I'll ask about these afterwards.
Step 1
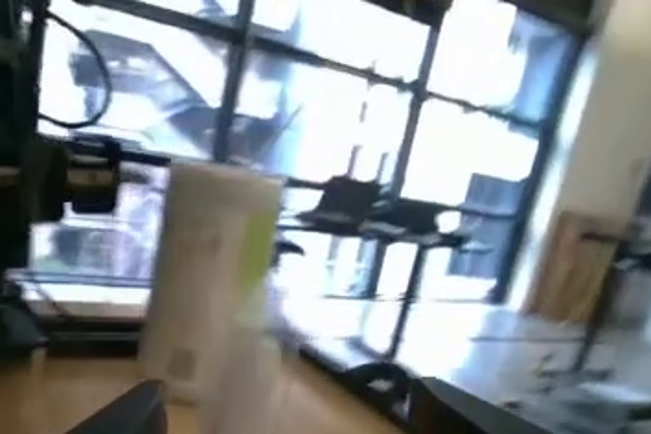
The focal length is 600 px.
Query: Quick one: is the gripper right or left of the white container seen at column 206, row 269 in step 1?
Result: right
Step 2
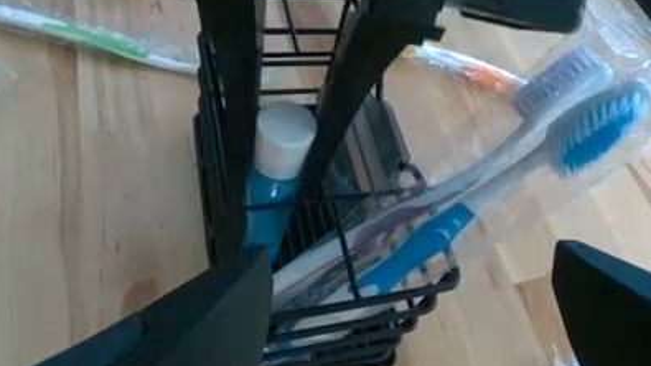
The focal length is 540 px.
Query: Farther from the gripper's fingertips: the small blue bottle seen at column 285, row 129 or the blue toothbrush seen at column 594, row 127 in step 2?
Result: the small blue bottle
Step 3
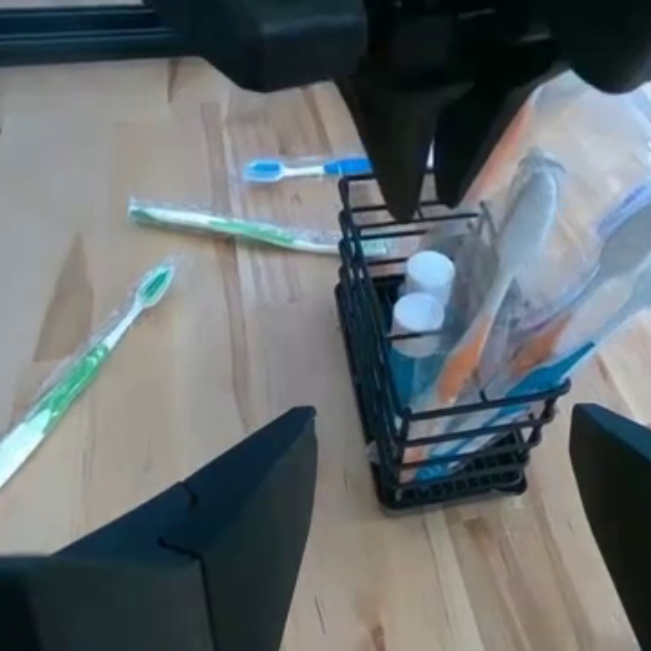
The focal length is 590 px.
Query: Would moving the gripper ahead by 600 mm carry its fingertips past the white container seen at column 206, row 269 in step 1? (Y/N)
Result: Y
